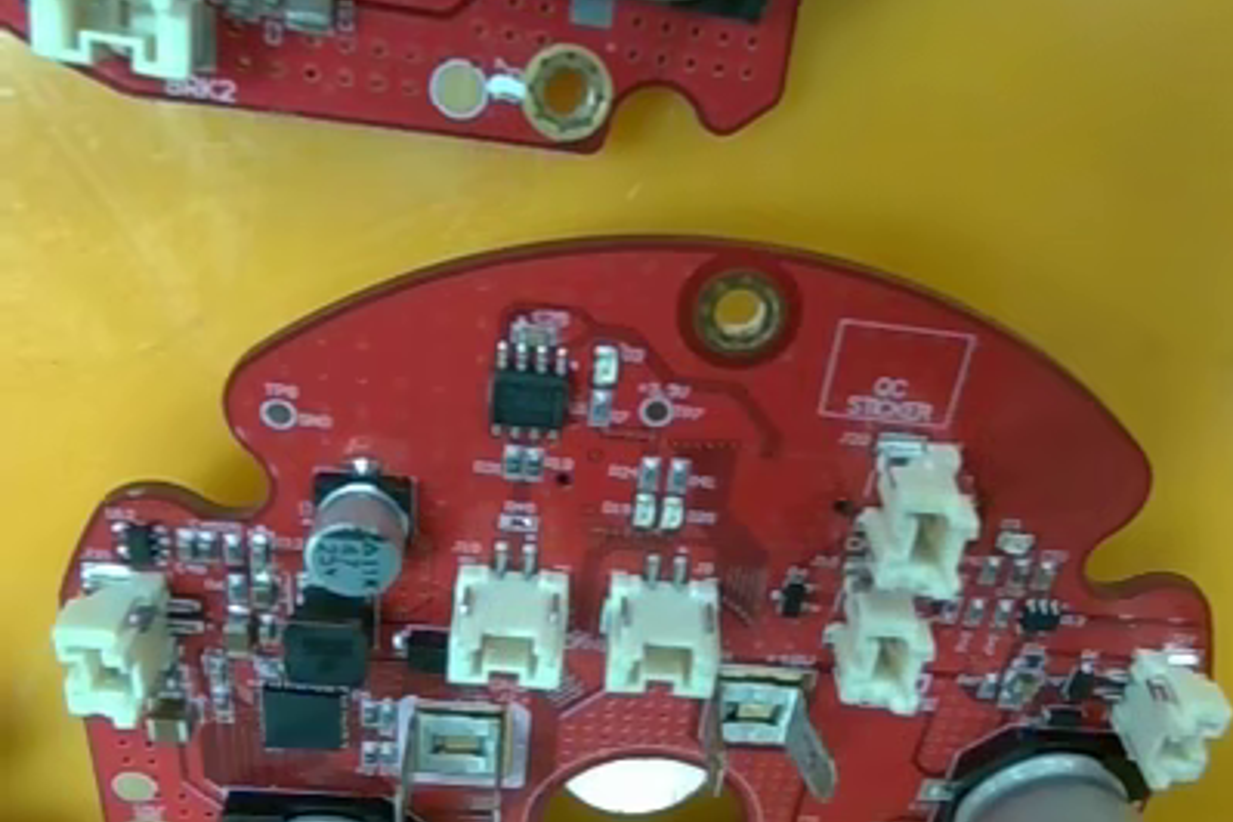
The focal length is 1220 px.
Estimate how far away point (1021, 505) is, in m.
0.090
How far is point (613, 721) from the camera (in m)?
0.100
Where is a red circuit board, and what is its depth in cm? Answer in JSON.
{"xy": [780, 465], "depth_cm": 8.6}
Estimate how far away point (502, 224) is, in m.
0.090
